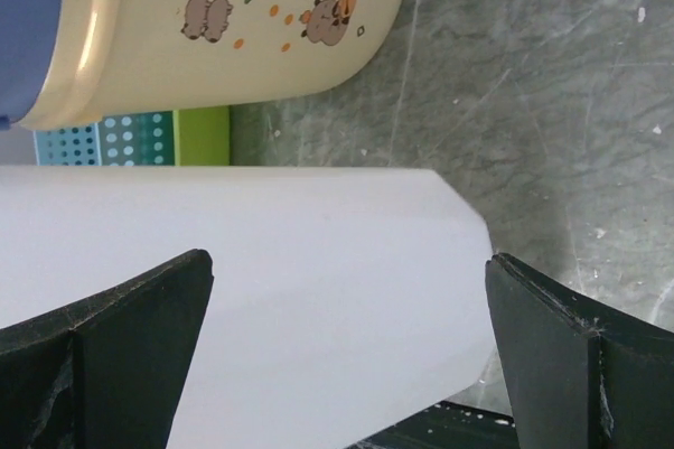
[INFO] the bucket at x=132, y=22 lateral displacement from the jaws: left 9.8 cm
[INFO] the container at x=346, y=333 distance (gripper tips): 10.3 cm
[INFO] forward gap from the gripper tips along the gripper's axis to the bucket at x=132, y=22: 11.4 cm
